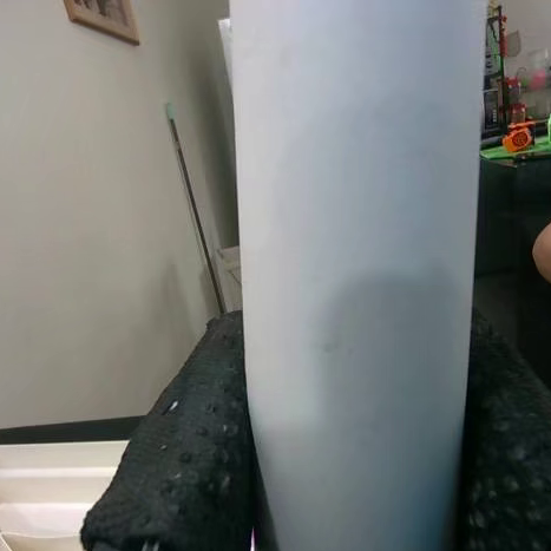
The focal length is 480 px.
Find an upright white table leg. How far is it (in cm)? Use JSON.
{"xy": [352, 236], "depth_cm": 5.5}
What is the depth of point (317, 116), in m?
0.06
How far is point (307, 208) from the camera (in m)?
0.06
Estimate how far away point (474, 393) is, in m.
0.07
